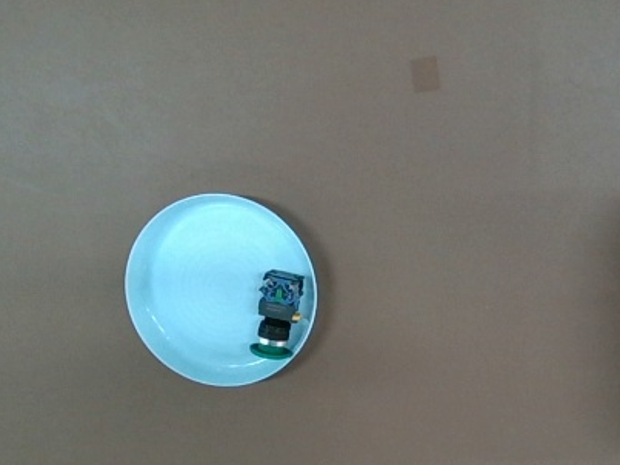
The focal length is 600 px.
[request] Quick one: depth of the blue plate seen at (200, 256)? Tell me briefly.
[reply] 22.5 inches.
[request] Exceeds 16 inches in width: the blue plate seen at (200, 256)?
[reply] no
